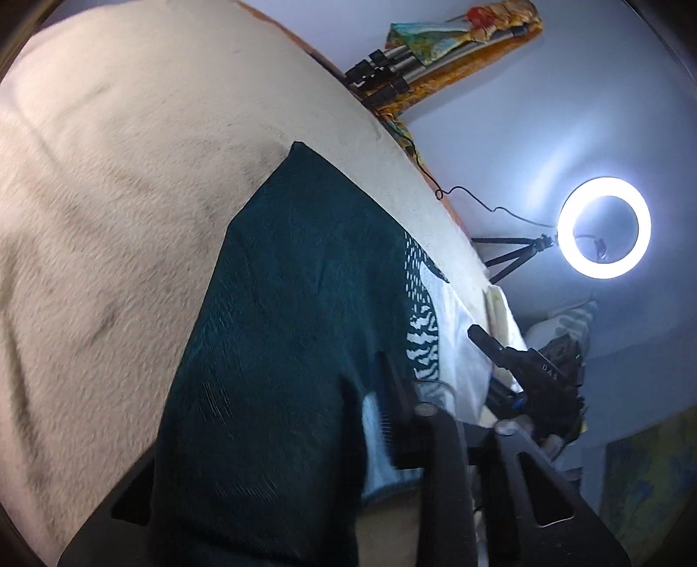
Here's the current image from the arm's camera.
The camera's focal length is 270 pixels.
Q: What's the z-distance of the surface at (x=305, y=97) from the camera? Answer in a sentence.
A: The camera is separated from the surface at (x=305, y=97) by 18.8 centimetres.
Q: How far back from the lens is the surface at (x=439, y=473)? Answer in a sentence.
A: In camera coordinates, the surface at (x=439, y=473) has a depth of 5.0 centimetres.
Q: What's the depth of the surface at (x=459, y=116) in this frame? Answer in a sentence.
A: The surface at (x=459, y=116) appears at a camera distance of 34.2 centimetres.
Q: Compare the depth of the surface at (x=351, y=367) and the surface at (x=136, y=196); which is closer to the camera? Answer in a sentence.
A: Between the surface at (x=351, y=367) and the surface at (x=136, y=196), the one closer to the camera is the surface at (x=136, y=196).
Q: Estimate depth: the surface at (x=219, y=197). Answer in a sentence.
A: The depth of the surface at (x=219, y=197) is 10.6 centimetres.
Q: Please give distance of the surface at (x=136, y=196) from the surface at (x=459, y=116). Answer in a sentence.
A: Between the surface at (x=136, y=196) and the surface at (x=459, y=116), the distance is 45.1 centimetres.
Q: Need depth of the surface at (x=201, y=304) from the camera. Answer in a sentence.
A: The distance from the camera to the surface at (x=201, y=304) is 8.9 centimetres.
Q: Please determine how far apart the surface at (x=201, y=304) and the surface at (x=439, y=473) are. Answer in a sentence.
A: Between the surface at (x=201, y=304) and the surface at (x=439, y=473), the distance is 9.3 centimetres.
